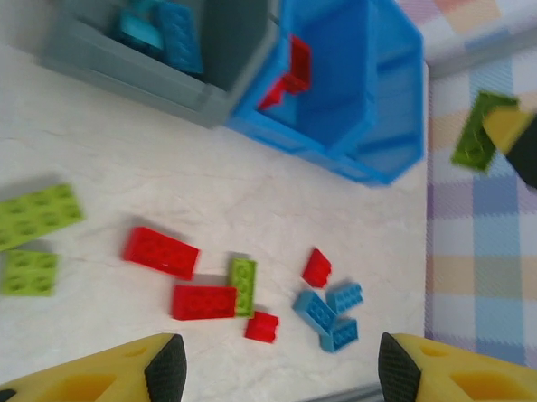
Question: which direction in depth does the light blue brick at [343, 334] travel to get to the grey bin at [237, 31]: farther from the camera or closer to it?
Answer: closer

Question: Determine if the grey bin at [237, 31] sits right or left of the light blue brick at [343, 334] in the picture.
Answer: left

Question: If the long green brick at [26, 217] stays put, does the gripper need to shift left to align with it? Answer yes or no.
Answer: yes

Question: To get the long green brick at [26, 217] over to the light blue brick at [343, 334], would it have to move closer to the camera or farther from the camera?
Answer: farther

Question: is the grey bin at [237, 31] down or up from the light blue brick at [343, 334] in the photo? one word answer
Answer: up

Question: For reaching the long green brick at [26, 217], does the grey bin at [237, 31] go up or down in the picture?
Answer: down

